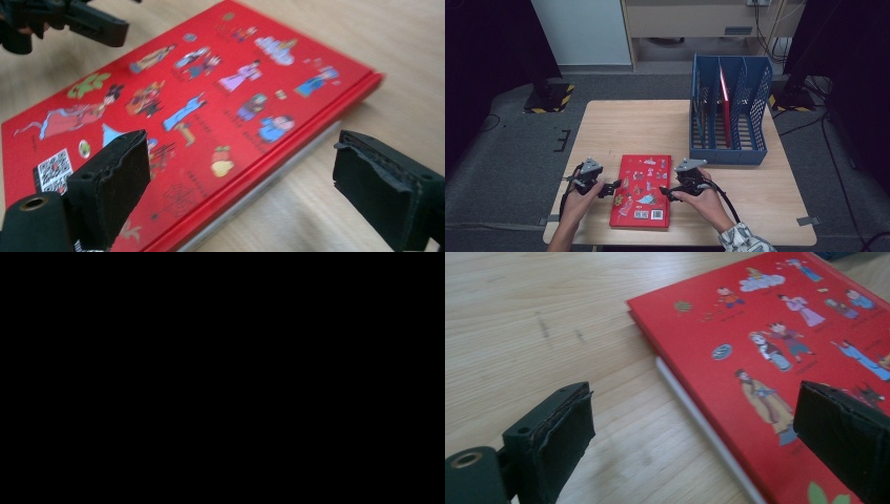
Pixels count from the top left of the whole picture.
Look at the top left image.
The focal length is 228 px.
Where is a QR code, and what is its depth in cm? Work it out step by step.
Location: (53, 169)
Edge pixels: (35, 178), (72, 168)
Apparent size = √((72 − 35)² + (178 − 168)²) = 38 px
True size ≈ 2.7 cm
Distance = focal length × true size ÷ apparent size = 228 × 2.7 ÷ 38 = 16.2 cm
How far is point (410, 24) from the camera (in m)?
0.223
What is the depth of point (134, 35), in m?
0.288
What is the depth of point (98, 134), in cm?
16.9
